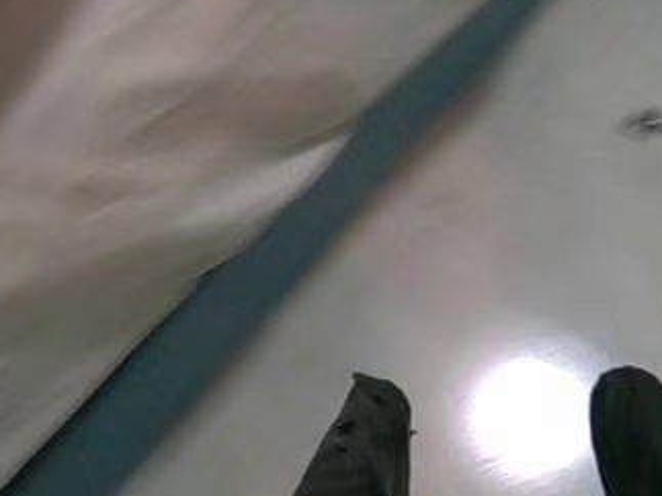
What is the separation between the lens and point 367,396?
10.1cm

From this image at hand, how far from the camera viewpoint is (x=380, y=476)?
0.266 ft

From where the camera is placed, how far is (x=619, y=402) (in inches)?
3.66

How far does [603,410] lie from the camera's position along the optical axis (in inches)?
3.86
